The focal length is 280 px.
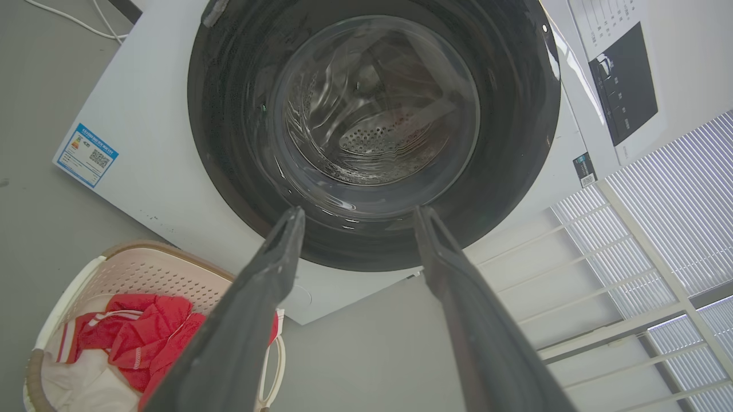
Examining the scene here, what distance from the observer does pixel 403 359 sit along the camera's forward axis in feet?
3.474

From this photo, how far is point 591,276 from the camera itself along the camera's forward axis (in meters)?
1.654

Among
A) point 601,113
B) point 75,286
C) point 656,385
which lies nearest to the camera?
point 75,286

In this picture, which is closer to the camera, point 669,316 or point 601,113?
point 601,113

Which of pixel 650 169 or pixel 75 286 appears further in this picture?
pixel 650 169

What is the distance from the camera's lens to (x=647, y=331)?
58.46 inches

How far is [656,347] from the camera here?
1.453 m

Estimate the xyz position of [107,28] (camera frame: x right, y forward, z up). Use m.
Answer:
(-0.718, 0.742, 0.483)

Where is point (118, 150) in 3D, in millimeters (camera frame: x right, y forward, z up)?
(-397, 440, 81)

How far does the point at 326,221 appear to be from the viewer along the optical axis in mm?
487

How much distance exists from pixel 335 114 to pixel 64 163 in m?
0.474

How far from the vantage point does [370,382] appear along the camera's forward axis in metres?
0.857

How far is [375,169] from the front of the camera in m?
0.534

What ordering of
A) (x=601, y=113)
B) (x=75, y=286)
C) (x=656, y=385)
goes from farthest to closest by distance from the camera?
(x=656, y=385) > (x=601, y=113) > (x=75, y=286)

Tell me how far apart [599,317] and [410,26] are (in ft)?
6.711

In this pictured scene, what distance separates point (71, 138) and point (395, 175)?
0.544 m

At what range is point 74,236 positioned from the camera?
1.494 feet

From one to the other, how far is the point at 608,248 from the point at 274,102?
6.764 ft

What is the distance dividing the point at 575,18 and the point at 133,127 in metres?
0.640

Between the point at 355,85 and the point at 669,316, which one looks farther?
the point at 669,316

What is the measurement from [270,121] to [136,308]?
0.366 meters

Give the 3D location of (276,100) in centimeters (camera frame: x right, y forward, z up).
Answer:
(-13.0, 41.3, 14.6)

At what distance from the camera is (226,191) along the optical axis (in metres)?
0.446
